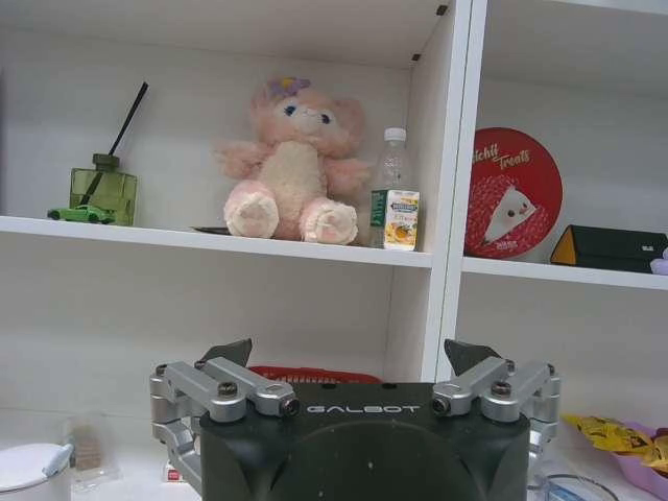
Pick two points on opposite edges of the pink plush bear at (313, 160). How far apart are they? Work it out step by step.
Actual size ~ 22.6 cm
Opposite edges: (217, 153), (367, 165)
Size in pixels = sqrt((367 - 217)**2 + (165 - 153)**2) = 150 px
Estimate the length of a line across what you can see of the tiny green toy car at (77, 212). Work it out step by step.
Actual size ~ 7.8 cm
Opposite edges: (49, 210), (113, 215)
Size in pixels = sqrt((113 - 49)**2 + (215 - 210)**2) = 64 px
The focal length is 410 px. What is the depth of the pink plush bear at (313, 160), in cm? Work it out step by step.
Distance from the camera = focal length * actual size / size in pixels = 410 * 22.6 / 150 = 61.8 cm
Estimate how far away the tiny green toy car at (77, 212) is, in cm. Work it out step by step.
Distance from the camera = focal length * actual size / size in pixels = 410 * 7.8 / 64 = 50.0 cm
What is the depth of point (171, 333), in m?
0.72
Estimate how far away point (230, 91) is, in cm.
71.1
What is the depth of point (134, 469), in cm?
57.5
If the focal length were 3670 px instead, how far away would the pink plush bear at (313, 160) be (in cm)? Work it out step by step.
Distance from the camera = focal length * actual size / size in pixels = 3670 * 22.6 / 150 = 552.9 cm
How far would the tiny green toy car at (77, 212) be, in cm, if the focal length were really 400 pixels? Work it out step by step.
Distance from the camera = focal length * actual size / size in pixels = 400 * 7.8 / 64 = 48.8 cm
